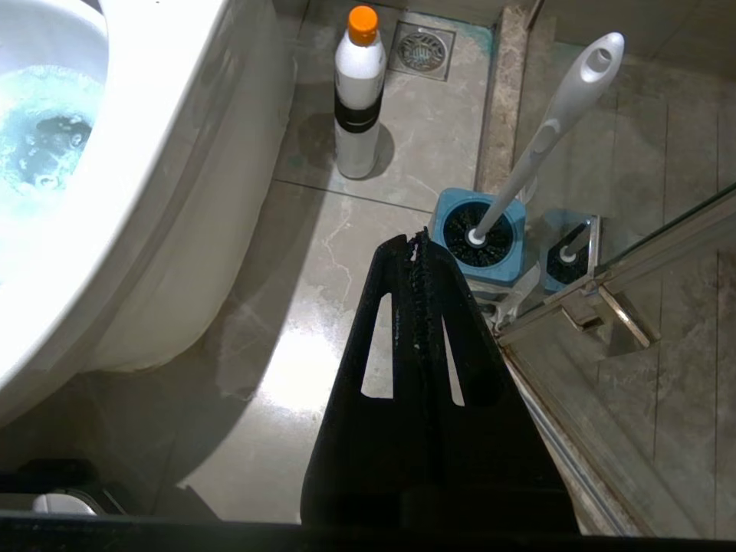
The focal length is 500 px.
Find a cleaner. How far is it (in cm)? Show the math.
Position in the image: (359, 91)
Opposite edges: (334, 91), (382, 93)
Span in pixels = √((382 − 334)² + (93 − 91)²) = 48 px
Physical span ≈ 5.6 cm
Distance = focal length × physical span / span in pixels = 500 × 5.6 / 48 = 58.3 cm
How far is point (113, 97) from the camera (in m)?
0.31
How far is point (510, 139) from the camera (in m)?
0.72
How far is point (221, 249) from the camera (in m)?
0.62
